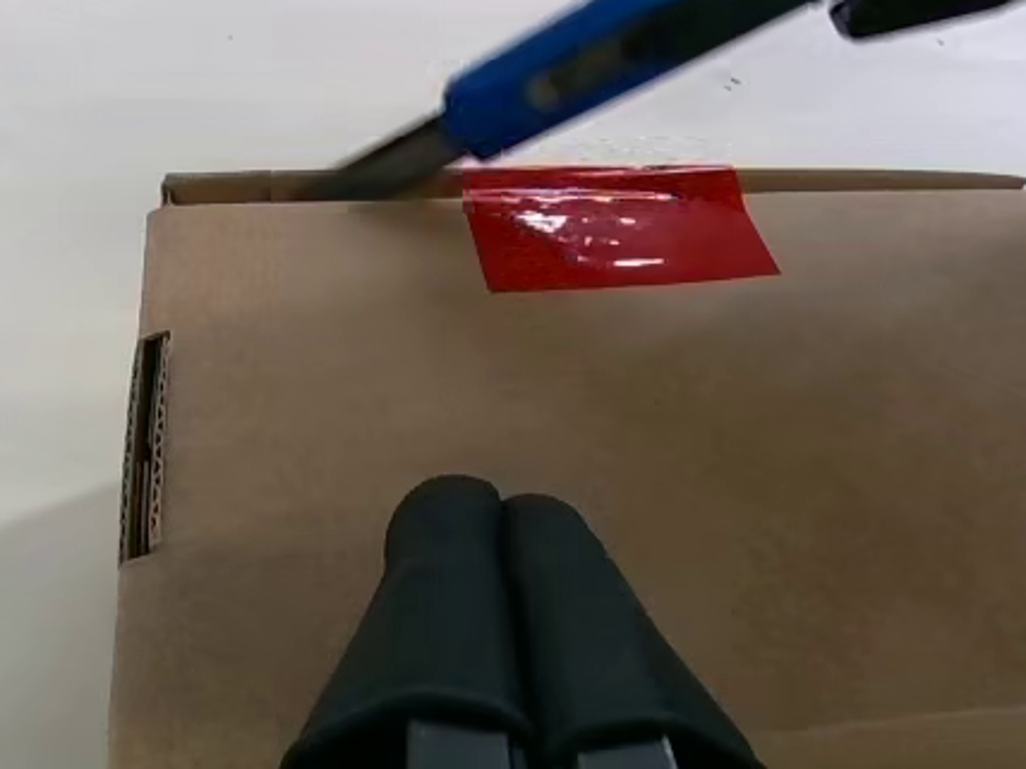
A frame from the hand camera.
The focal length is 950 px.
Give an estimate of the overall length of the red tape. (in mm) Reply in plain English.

The longest measurement of the red tape is around 44 mm.

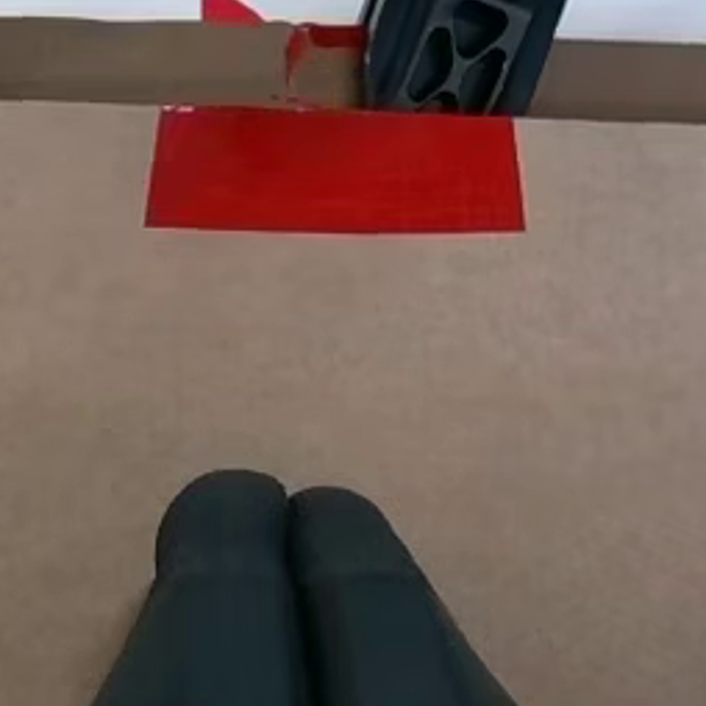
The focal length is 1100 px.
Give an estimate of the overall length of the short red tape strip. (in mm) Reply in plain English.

The longest measurement of the short red tape strip is around 43 mm.

